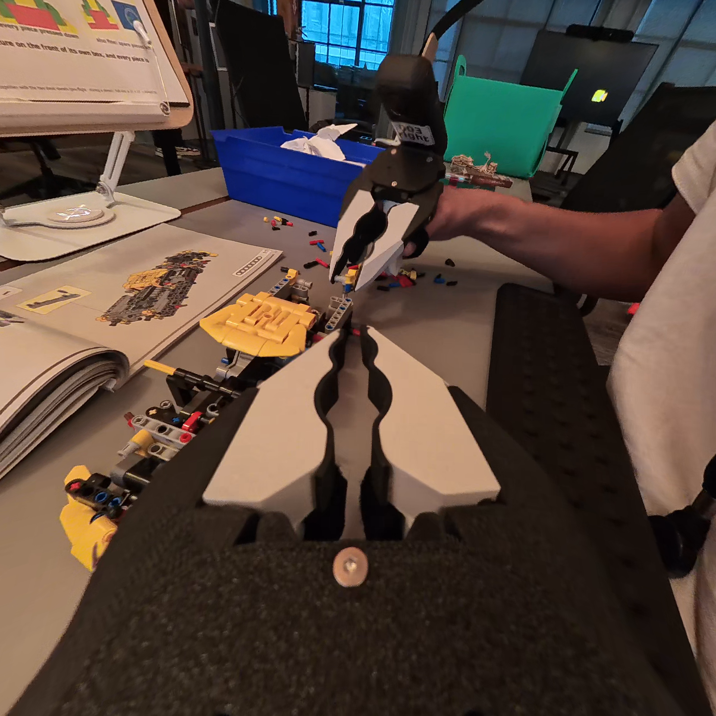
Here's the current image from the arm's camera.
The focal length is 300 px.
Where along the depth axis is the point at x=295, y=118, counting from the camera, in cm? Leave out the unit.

138.9

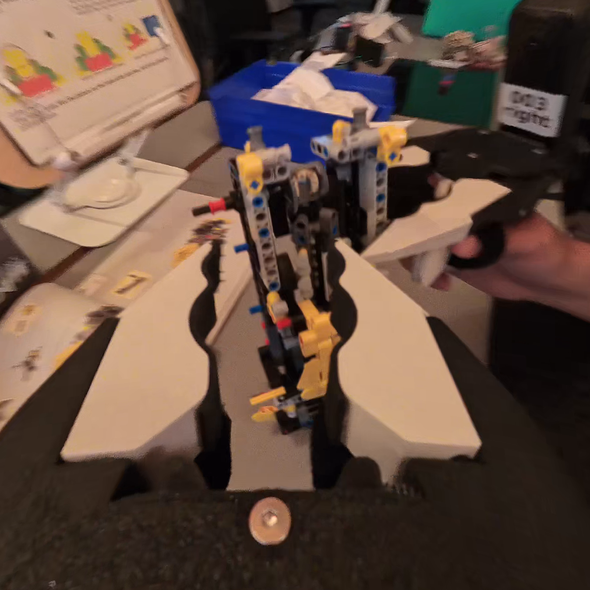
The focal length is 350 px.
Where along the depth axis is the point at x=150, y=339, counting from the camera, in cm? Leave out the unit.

8.4

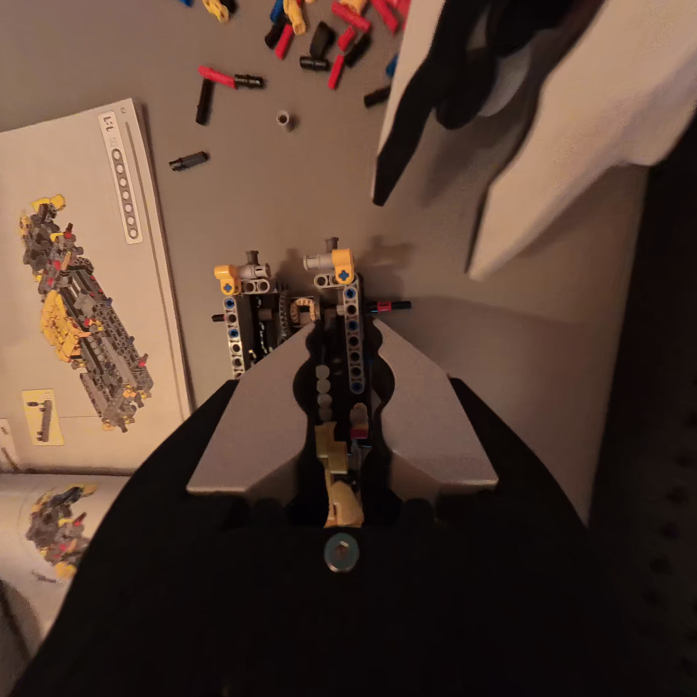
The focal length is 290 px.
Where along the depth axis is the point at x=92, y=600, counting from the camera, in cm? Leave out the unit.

4.7

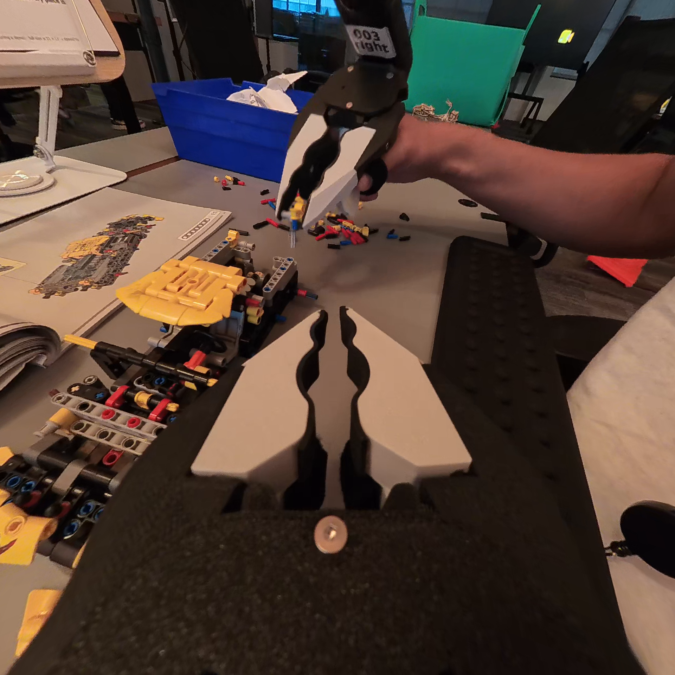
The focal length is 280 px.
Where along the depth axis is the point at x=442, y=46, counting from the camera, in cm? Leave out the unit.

101.5

